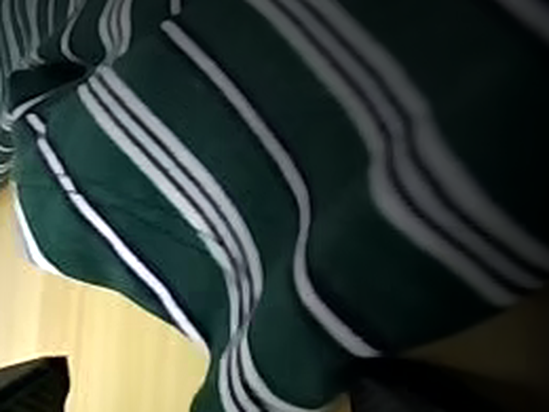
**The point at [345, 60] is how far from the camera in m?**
The camera sees the point at [345, 60] at a depth of 0.093 m.

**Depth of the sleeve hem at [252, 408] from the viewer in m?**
The sleeve hem at [252, 408] sits 0.100 m from the camera.

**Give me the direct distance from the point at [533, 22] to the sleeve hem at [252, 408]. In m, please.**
The Euclidean distance from the point at [533, 22] to the sleeve hem at [252, 408] measures 0.065 m.

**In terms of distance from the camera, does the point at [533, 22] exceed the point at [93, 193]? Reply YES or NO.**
NO

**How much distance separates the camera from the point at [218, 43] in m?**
Seen from the camera, the point at [218, 43] lies at a depth of 0.108 m.

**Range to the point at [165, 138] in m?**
The z-distance from the camera to the point at [165, 138] is 0.115 m.

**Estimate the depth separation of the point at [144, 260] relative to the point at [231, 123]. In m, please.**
Along the depth axis, the point at [144, 260] lies beyond the point at [231, 123] by 0.020 m.

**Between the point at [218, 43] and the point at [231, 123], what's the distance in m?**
The segment joining the point at [218, 43] and the point at [231, 123] has a length of 0.013 m.

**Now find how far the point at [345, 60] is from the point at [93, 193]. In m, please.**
In the real scene, the point at [93, 193] and the point at [345, 60] are separated by 0.063 m, point to point.

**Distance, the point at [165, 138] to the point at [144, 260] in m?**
The 3D distance between the point at [165, 138] and the point at [144, 260] comes to 0.026 m.

